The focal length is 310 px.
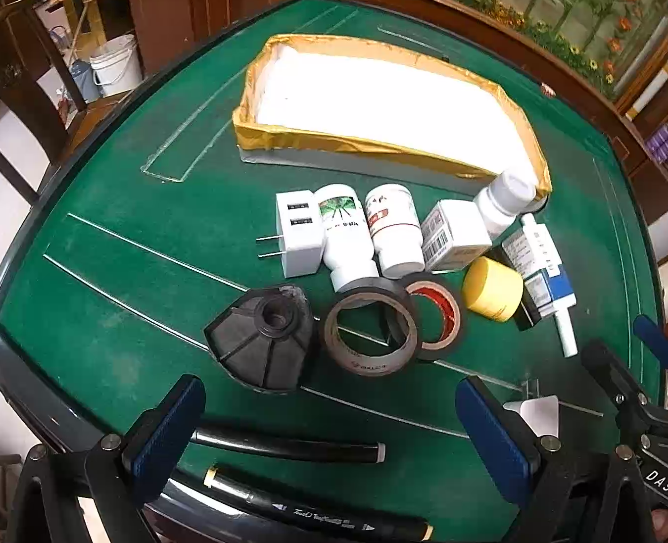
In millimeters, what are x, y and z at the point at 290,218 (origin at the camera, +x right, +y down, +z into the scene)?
(-24, -30, 166)

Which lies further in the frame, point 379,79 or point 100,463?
point 379,79

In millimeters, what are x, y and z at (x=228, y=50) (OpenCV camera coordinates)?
(-165, -355, 367)

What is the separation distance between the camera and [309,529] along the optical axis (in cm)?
11.9

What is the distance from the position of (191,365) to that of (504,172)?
23.6 centimetres

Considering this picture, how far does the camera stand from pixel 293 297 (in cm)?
16.7

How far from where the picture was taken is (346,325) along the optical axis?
193 millimetres

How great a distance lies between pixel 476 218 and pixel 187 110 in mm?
319

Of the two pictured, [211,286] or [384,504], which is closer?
[384,504]

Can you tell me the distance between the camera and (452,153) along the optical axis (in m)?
0.25

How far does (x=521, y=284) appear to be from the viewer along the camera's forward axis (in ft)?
0.58

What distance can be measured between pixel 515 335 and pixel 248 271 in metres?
0.20

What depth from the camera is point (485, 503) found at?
143mm

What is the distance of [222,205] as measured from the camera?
22.6 cm

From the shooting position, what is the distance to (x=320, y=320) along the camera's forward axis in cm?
19.2

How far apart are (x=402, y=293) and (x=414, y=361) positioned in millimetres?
47

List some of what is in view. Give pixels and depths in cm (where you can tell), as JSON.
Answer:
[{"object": "small box", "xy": [453, 234], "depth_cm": 17.7}, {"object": "white charger", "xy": [297, 237], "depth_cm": 16.2}, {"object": "yellow roll", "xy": [491, 288], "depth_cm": 17.5}, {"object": "white bucket", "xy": [115, 63]}, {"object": "white floor", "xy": [384, 103], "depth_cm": 30.4}]

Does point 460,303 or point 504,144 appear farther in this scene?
point 504,144
